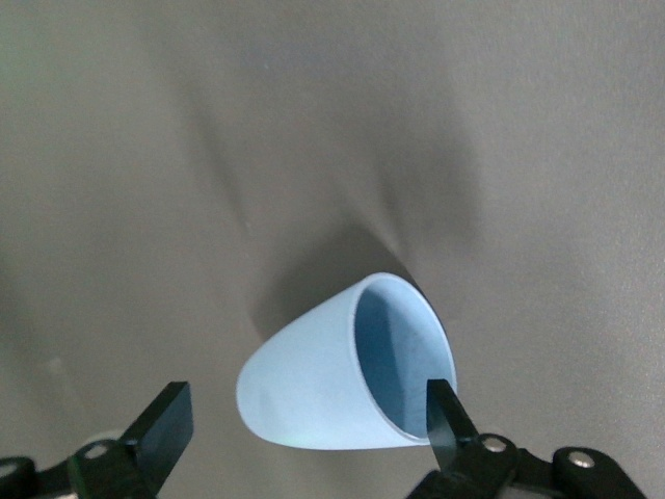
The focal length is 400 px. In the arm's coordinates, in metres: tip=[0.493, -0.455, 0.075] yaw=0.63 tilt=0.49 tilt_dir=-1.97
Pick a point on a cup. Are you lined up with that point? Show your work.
Cup: pixel (338, 382)
Where the gripper would land: (318, 395)
Gap right in the picture ≈ 0.010 m
Gap up in the picture ≈ 0.011 m
Picture right, in the arm's axes = (cos(yaw), sin(yaw)) = (cos(0.63), sin(0.63)) = (0.808, 0.589)
Picture up, in the arm's axes = (-sin(yaw), cos(yaw)) = (-0.589, 0.808)
Move = gap right × picture right + gap up × picture up = 0.010 × (0.808, 0.589) + 0.011 × (-0.589, 0.808) = (0.002, 0.015) m
Goal = tip + move = (0.493, -0.455) + (0.002, 0.015) = (0.495, -0.440) m
Length of the move = √(0.002² + 0.015²) = 0.015 m
Lined up (within 0.02 m)? 0.015 < 0.02, so yes
